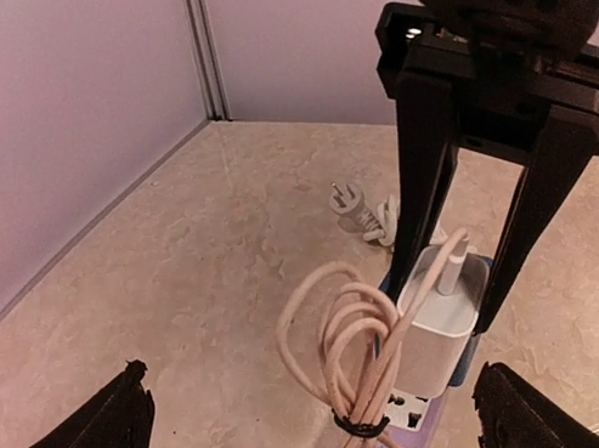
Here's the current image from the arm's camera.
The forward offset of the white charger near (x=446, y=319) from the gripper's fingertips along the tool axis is 3.3 centimetres.
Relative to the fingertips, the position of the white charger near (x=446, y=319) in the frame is higher.
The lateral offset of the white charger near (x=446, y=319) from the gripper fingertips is 4.4 centimetres right.
